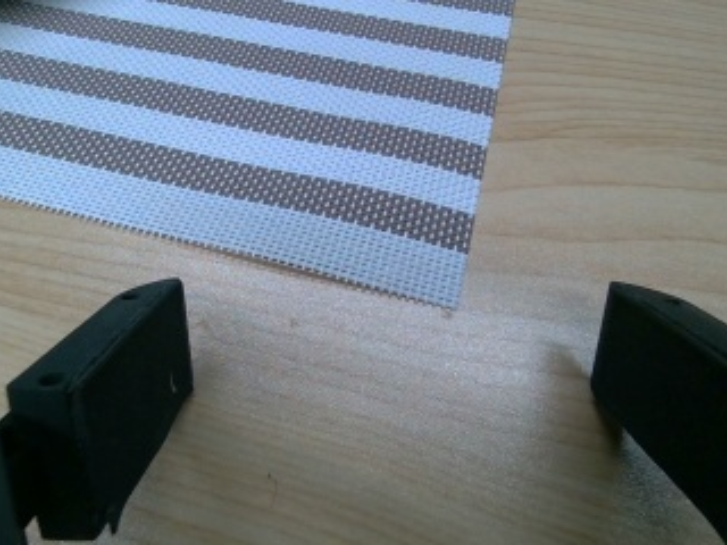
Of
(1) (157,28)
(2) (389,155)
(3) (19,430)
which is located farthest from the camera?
(1) (157,28)

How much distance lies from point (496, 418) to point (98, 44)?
15.4 centimetres

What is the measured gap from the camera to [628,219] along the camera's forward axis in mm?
122

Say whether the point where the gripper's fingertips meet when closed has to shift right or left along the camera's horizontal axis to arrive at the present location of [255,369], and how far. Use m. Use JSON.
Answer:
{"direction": "left", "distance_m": 0.028}

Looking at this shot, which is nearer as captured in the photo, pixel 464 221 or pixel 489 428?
pixel 489 428

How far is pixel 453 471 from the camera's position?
93 millimetres

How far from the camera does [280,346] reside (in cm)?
10.4

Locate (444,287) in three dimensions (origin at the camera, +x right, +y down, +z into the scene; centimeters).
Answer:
(1.8, 0.3, 11.1)

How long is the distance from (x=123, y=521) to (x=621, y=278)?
0.11 metres

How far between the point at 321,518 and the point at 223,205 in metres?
0.07

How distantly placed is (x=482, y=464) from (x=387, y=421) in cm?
1.9

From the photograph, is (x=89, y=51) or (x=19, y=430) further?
(x=89, y=51)

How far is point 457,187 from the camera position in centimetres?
12.4

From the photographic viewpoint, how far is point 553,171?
0.13m

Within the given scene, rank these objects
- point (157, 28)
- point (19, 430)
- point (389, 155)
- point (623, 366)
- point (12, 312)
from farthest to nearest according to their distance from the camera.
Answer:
point (157, 28) → point (389, 155) → point (12, 312) → point (623, 366) → point (19, 430)

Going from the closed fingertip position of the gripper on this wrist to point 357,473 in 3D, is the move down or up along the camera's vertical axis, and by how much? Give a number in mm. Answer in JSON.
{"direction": "down", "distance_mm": 31}

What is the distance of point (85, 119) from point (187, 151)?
0.106ft

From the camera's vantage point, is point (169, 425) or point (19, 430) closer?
point (19, 430)

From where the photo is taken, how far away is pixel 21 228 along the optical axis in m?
0.12

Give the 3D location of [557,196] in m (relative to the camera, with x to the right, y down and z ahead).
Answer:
(0.048, -0.019, 0.124)

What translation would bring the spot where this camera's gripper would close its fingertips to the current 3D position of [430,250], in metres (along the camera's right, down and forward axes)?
(0.010, -0.011, 0.003)

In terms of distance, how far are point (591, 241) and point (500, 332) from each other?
0.03 metres

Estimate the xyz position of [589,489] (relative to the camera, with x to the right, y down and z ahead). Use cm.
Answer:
(4.2, 4.0, 9.2)

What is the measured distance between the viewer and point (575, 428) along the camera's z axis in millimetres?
98

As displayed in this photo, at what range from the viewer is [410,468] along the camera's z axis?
0.304ft

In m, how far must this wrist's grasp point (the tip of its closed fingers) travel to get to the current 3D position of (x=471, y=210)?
0.03

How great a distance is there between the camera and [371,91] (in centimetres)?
14.0
